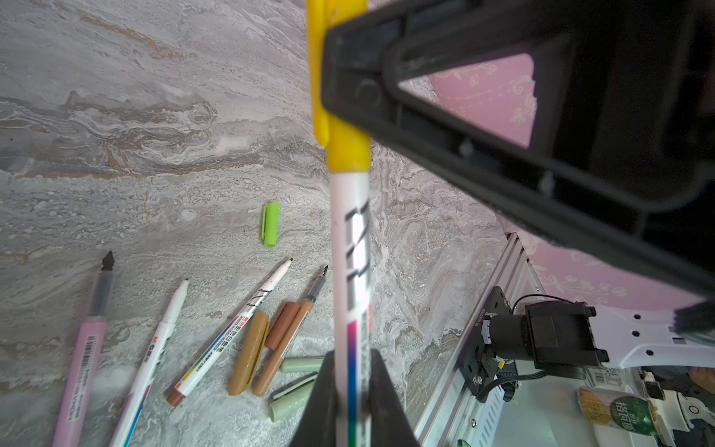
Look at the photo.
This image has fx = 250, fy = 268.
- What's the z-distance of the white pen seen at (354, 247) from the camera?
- 62 millimeters.
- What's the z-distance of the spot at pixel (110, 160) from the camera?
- 194 millimeters.
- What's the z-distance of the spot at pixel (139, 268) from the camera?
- 187 millimeters.
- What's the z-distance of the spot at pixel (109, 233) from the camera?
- 182 millimeters.
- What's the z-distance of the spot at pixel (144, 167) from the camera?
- 206 millimeters.
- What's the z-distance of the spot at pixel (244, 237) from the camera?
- 238 millimeters.
